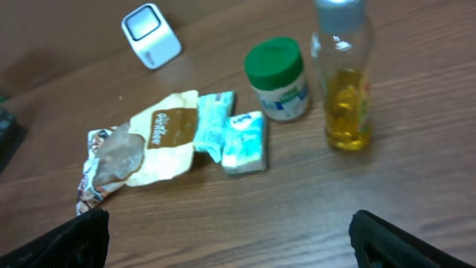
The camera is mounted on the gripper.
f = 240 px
How do I reposition the tool tip sideways and up or down so it's aimed at the green-capped container at pixel <273, 60> in metres? Round it. Format: JSON Use signs: + is left and up. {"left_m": -0.04, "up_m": 0.03}
Forward gap along the approach axis between gripper tips and the green-capped container at pixel <273, 60> in metres? Round it. Format: JSON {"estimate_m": 0.20}
